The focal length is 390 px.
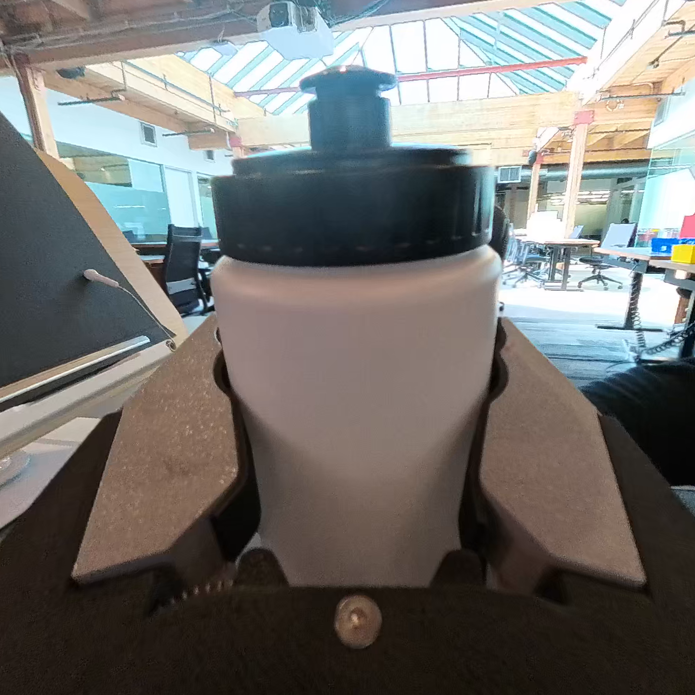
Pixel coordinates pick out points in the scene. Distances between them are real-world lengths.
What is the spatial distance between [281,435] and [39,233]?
36.1 cm

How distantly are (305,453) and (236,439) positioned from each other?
0.048 feet

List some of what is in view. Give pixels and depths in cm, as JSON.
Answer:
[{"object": "white bottle", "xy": [355, 386], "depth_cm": 7.4}, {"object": "white stand", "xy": [4, 430], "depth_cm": 21.9}]

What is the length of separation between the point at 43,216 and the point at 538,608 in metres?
0.434

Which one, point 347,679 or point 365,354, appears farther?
point 365,354

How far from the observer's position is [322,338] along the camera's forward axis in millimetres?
70

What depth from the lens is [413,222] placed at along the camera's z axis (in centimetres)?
6.3

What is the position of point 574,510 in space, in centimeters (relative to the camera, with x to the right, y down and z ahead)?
(3.9, 2.8, 6.6)

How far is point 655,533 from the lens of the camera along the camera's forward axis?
62 mm

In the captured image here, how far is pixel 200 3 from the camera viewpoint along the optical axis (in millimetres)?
4108

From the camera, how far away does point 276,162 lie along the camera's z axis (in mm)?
65

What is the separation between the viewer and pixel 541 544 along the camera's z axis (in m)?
0.061

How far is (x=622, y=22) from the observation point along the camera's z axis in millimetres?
4812

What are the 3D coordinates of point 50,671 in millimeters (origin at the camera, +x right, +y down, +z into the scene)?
(-37, 40, 50)

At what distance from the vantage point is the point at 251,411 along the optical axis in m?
0.088

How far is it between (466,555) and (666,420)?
33.2 centimetres
